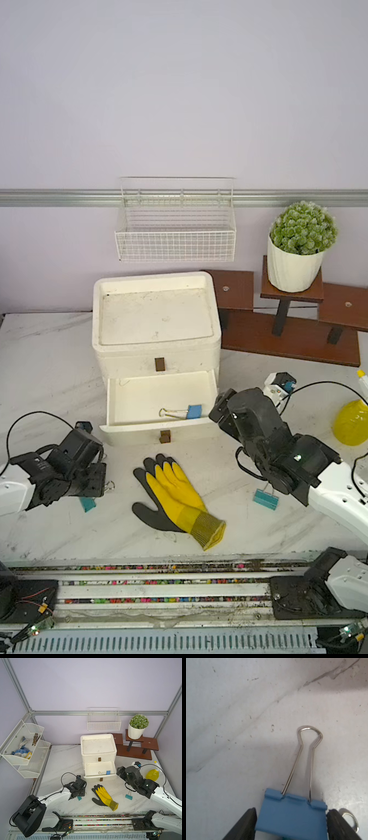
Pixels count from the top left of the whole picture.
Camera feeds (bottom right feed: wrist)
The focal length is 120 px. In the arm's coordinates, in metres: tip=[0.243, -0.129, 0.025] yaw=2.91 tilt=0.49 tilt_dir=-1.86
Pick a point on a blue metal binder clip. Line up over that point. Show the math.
Blue metal binder clip: at (292, 821)
Going straight down, the gripper lands at: (293, 815)
Error right in the picture ≈ -0.001 m
Error up in the picture ≈ -0.001 m
Picture right, in the arm's axes = (cos(yaw), sin(yaw)) = (cos(2.91), sin(2.91)) = (-0.973, 0.230)
Picture up, in the arm's axes = (-sin(yaw), cos(yaw)) = (-0.230, -0.973)
Move = error right × picture right + error up × picture up = -0.001 × (-0.973, 0.230) + (-0.001) × (-0.230, -0.973) = (0.001, 0.001) m
New position = tip + move = (0.243, -0.129) + (0.001, 0.001) = (0.244, -0.128) m
Distance to move = √(0.001² + 0.001²) = 0.001 m
Lined up before moving (within 0.02 m)? 0.001 < 0.02, so yes
